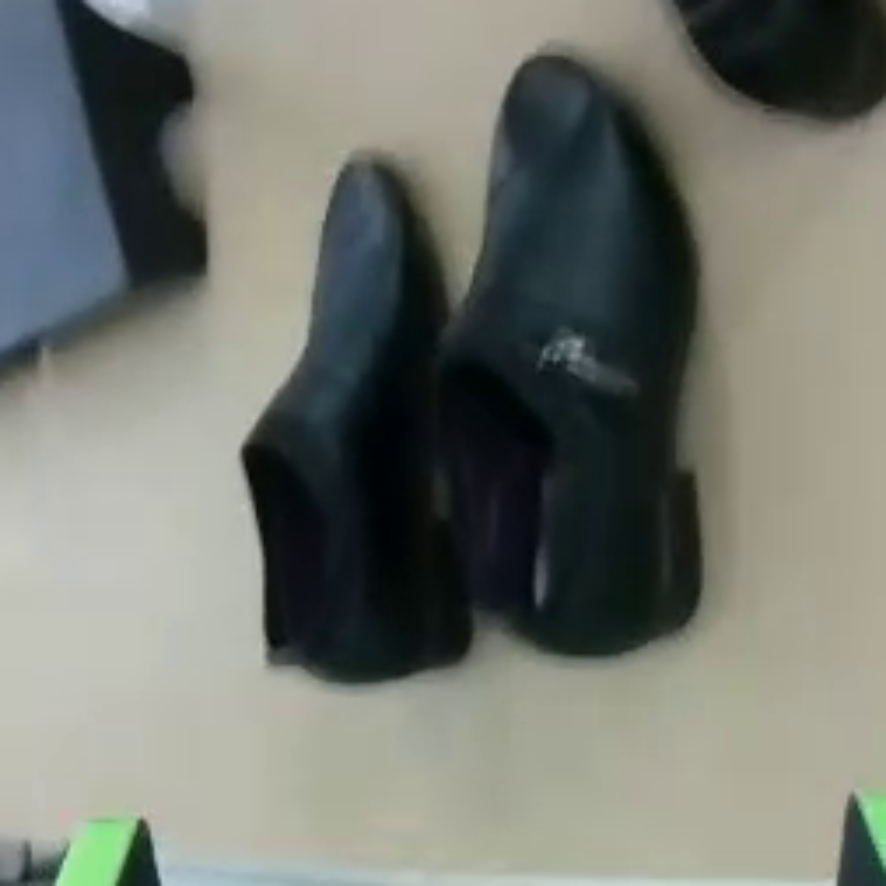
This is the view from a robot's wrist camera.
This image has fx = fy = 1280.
Q: How wide does the hand have to open to take the black dress shoe near column 569, row 337?
A: I'd put it at 0.101 m.
Q: If I'm looking through this camera, how far away is the black dress shoe near column 569, row 337?
A: Roughly 0.494 m.
